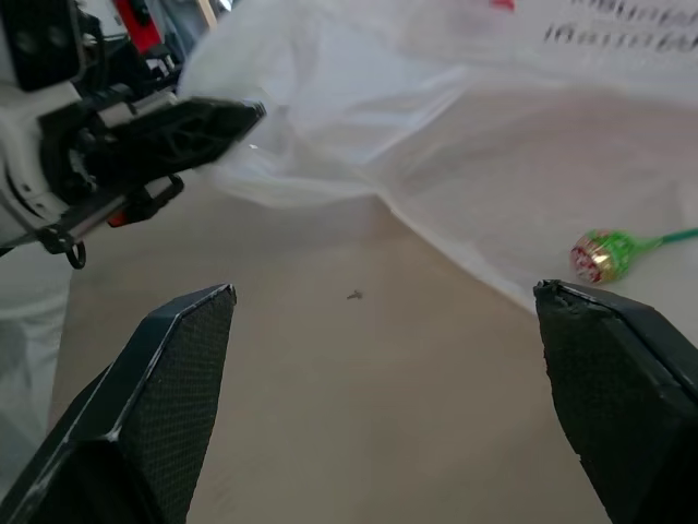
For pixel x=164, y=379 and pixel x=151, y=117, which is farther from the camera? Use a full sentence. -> Seen from the camera, of pixel x=164, y=379 and pixel x=151, y=117 the further one is pixel x=151, y=117.
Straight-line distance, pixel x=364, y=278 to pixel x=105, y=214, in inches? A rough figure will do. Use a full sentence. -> distance from pixel x=364, y=278 to pixel x=105, y=214 is roughly 5 inches
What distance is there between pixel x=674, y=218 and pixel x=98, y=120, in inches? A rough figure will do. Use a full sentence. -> The Euclidean distance from pixel x=674, y=218 to pixel x=98, y=120 measures 11 inches.
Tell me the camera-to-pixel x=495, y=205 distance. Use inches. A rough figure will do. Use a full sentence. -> In camera coordinates, pixel x=495, y=205 has a depth of 10 inches.
